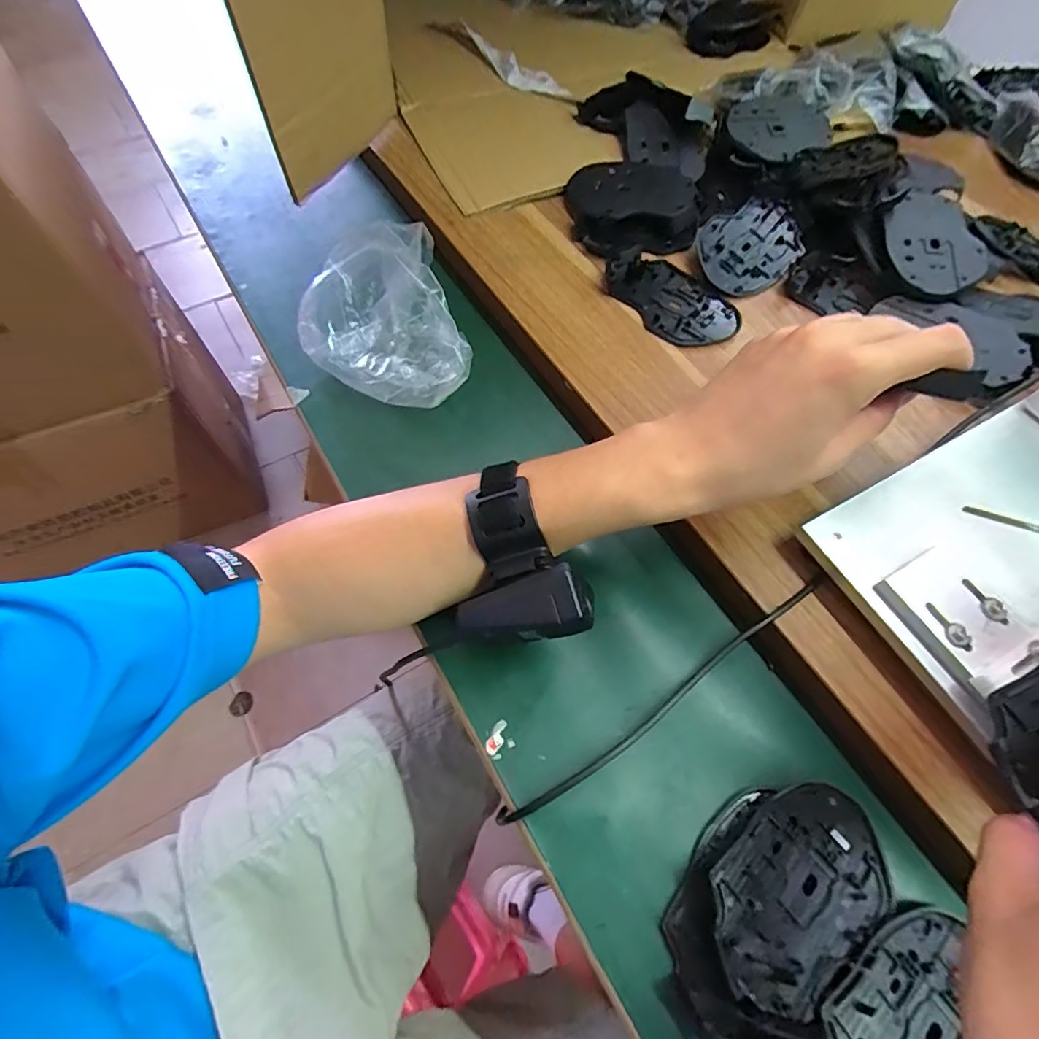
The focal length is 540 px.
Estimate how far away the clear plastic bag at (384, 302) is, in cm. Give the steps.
Opposite edges: (386, 219), (386, 404)
True span: about 13.8 cm
Span in the image = 404 - 219 = 185 px
Depth = focal length * true span / span in the image = 540 * 13.8 / 185 = 40.3 cm
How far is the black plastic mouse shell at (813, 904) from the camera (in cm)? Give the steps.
Opposite edges: (858, 805), (732, 992)
True span: about 11.3 cm
Span in the image = sqrt((858 - 732)^2 + (992 - 805)^2) = 225 px
Depth = focal length * true span / span in the image = 540 * 11.3 / 225 = 27.1 cm
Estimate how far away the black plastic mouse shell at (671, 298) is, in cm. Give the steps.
Opposite edges: (608, 259), (723, 342)
True span: about 11.6 cm
Span in the image = sqrt((723 - 608)^2 + (342 - 259)^2) = 142 px
Depth = focal length * true span / span in the image = 540 * 11.6 / 142 = 44.1 cm
